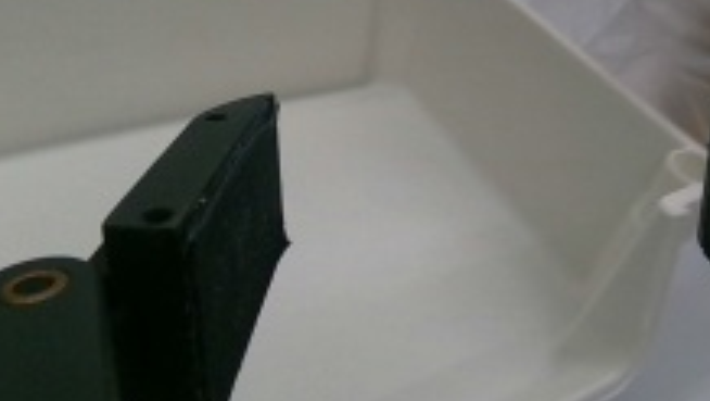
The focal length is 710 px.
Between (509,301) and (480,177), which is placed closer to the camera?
(509,301)

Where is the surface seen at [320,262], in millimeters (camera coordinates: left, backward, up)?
(12, -271, -23)

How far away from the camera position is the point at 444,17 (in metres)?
0.31

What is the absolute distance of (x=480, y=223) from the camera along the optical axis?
0.958 feet

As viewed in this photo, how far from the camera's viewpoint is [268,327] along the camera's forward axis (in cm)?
24.8

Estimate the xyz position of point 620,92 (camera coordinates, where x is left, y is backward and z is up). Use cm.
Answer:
(-9.2, -23.4, 3.7)

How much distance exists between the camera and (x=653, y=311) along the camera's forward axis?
21.3 centimetres

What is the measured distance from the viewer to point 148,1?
11.15 inches

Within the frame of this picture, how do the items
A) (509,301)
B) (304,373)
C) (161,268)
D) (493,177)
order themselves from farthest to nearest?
(493,177), (509,301), (304,373), (161,268)

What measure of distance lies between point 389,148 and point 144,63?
4.33 inches

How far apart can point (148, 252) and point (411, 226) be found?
218 millimetres

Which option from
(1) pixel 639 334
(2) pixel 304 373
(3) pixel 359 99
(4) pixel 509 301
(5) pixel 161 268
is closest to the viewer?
(5) pixel 161 268

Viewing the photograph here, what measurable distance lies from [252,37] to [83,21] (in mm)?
70

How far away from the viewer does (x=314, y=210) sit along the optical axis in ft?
0.95

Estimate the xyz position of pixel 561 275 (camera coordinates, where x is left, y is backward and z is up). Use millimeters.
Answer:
(-81, -274, -29)

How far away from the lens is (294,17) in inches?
12.54

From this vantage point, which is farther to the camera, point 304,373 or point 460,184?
point 460,184

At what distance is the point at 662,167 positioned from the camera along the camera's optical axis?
0.712 ft

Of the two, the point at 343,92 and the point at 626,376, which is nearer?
the point at 626,376

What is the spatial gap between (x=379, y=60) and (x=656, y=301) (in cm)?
18.9

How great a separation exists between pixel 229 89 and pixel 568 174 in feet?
0.51

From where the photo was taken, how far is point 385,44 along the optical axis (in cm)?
34.3

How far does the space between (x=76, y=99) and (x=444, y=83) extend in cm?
15.7
